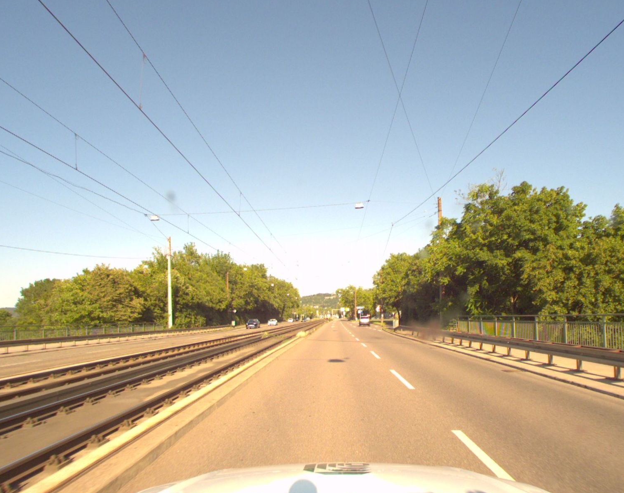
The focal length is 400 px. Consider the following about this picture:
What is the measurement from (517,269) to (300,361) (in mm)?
21003

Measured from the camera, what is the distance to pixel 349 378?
9292 mm

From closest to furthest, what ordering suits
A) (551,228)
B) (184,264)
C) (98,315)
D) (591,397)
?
(591,397) → (551,228) → (98,315) → (184,264)

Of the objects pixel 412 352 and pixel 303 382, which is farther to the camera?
pixel 412 352

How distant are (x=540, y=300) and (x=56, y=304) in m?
44.4

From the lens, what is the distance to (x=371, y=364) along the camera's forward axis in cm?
1182

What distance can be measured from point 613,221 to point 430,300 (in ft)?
61.3

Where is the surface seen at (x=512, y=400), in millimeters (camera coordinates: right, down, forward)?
(3516, 2645, 6563)

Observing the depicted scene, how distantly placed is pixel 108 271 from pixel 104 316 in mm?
6125

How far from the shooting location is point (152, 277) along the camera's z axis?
2222 inches

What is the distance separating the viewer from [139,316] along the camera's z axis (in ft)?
158

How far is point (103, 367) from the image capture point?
12.8 m

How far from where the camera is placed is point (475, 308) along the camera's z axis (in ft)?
98.4

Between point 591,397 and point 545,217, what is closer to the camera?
point 591,397

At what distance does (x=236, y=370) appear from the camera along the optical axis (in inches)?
395

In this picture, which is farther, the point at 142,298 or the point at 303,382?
the point at 142,298

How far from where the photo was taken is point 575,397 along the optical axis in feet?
22.1

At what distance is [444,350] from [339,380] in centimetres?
967

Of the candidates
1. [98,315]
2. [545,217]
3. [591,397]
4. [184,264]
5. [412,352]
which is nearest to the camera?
[591,397]

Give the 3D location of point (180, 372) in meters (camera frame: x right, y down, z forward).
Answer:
(-3.67, 3.48, 11.03)

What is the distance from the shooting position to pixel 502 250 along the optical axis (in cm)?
2598

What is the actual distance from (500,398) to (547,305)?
17533 millimetres

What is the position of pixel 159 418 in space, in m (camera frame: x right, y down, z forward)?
(-2.08, 2.33, 5.33)
